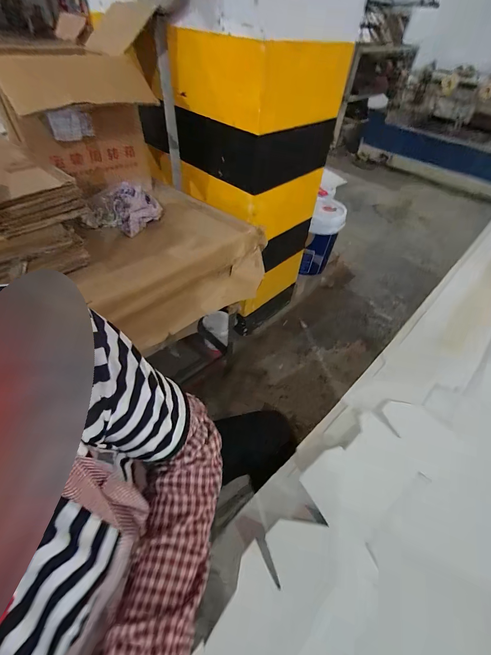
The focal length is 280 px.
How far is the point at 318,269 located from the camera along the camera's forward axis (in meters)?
1.867

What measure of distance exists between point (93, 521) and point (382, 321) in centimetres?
198.0

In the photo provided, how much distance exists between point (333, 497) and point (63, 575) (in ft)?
1.354

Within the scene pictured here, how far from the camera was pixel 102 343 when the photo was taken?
0.228 metres

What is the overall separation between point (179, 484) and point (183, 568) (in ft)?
0.236

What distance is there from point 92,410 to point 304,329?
5.396 ft

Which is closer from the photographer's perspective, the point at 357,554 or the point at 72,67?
the point at 357,554

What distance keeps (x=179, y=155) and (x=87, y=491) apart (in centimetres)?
137.6

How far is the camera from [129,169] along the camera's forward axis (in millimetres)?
1006

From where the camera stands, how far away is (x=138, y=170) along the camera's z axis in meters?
1.026

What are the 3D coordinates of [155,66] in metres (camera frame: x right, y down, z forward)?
(-0.334, -0.972, 1.050)

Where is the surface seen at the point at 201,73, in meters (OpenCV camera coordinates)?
(-0.144, -0.838, 0.930)

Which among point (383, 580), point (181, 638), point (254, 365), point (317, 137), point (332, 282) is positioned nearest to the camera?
point (181, 638)

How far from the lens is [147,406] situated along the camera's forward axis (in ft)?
0.897

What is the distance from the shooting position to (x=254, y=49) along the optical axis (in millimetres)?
762

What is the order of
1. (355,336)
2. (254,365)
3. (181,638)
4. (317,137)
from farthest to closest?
(355,336)
(254,365)
(317,137)
(181,638)

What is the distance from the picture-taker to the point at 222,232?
88.3 centimetres

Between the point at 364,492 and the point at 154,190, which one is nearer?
the point at 364,492

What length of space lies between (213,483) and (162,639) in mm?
128

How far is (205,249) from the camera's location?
81.8 centimetres

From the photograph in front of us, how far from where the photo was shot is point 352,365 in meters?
1.608

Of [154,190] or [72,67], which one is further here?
[154,190]

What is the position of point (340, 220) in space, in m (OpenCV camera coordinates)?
(0.566, -0.639, 1.684)
